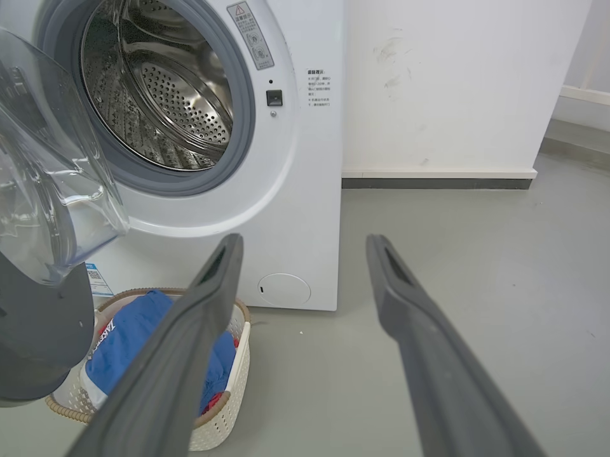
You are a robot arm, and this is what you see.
### Is pixel [264, 384] less than 0.28 m away from where the picture was taken? Answer yes or no.
No

### Pixel [184, 152] — depth? Measure in m. Number only.
0.871

### In terms of depth, which comes first from the camera: pixel [178, 94] or pixel [136, 189]?
pixel [136, 189]

### Now determine: pixel [450, 23] or pixel [110, 276], which is farther from the camera?
pixel [450, 23]

### Quick one: depth of pixel [586, 89]? Measure in m. Number only.
1.382

